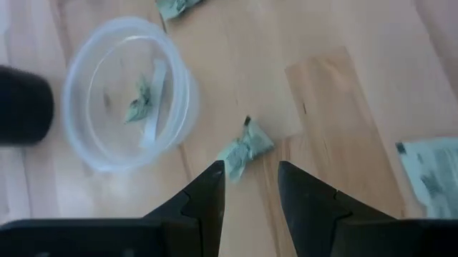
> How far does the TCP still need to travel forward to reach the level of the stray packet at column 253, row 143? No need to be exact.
About 0.06 m.
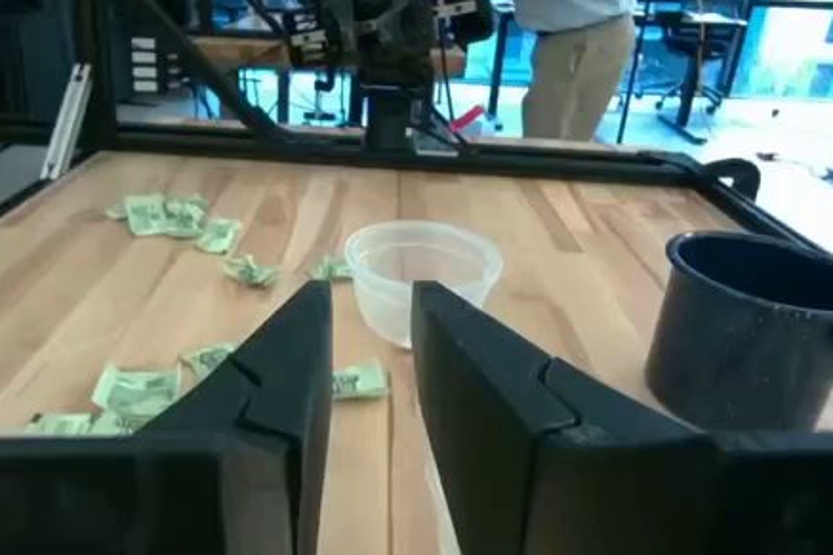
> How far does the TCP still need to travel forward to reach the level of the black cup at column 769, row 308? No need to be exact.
About 0.17 m.
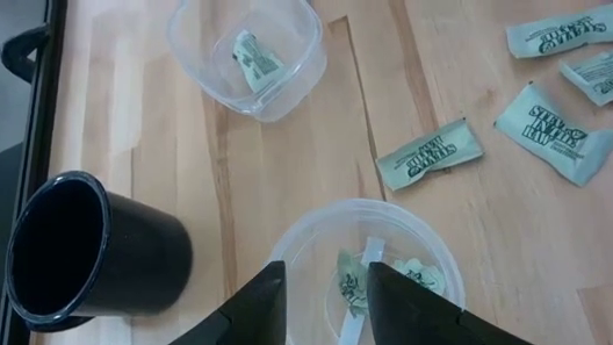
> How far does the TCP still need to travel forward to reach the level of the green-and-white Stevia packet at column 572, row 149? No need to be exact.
About 0.11 m.
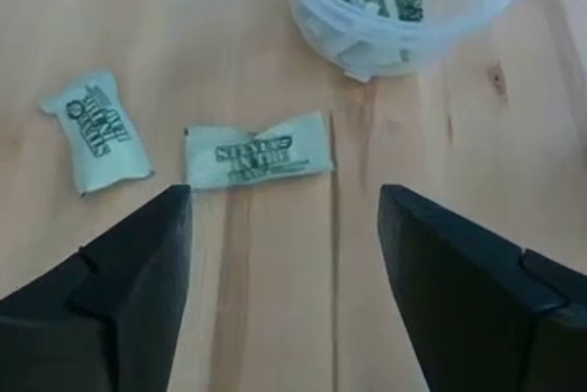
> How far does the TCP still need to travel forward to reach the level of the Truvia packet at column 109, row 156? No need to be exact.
About 0.10 m.
